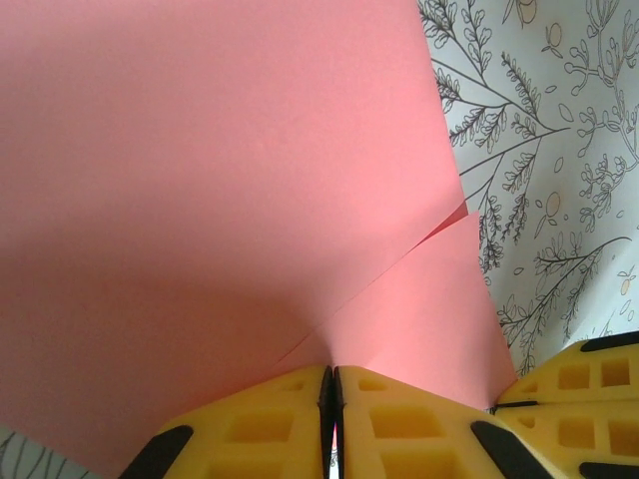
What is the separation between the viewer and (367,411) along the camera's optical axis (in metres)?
0.068

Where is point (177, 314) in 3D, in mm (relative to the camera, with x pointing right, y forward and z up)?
(-27, 71, -14)

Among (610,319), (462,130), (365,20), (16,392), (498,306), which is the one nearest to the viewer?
(16,392)

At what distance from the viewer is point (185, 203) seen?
2.70 inches

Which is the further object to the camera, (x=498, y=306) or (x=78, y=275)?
(x=498, y=306)

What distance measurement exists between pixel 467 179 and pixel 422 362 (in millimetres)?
55

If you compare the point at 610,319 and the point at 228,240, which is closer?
the point at 228,240

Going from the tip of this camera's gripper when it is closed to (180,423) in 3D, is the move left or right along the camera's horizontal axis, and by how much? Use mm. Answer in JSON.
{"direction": "left", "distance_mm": 26}

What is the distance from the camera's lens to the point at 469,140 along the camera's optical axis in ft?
0.352

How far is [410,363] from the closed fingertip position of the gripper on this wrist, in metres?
0.029

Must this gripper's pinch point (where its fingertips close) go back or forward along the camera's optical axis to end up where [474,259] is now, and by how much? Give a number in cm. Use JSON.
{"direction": "forward", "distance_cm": 2.5}

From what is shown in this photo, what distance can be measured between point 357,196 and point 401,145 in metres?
0.017

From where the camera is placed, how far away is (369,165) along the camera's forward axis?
89 millimetres

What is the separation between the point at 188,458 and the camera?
0.180ft

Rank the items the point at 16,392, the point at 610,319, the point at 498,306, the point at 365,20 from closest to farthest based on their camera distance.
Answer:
the point at 16,392
the point at 365,20
the point at 498,306
the point at 610,319

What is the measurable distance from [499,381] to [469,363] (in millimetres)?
22

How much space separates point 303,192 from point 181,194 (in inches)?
0.96

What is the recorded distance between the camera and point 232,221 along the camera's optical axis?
0.074 meters

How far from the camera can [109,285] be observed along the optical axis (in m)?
0.064

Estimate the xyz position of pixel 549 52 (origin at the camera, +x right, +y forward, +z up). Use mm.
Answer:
(71, 120, 59)

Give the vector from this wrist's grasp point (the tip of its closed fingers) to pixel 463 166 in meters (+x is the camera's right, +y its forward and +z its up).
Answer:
(0.037, 0.014, 0.055)

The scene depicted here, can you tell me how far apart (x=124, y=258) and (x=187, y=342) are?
2.0 centimetres

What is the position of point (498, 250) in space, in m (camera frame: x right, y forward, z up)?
(0.056, 0.124, -0.003)

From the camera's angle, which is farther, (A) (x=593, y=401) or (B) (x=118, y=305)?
(A) (x=593, y=401)

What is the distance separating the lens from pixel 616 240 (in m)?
0.173

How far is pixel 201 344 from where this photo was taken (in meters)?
0.075
